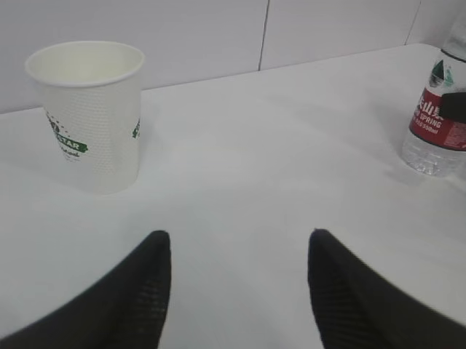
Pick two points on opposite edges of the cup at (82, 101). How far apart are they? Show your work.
Physical span ≈ 12.8 cm
Opposite edges: (79, 186), (85, 41)
Span in the image = √((85 - 79)² + (186 - 41)²) = 145 px
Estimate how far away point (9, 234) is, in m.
0.283
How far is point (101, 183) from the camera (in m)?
0.320
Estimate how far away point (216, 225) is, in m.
0.310
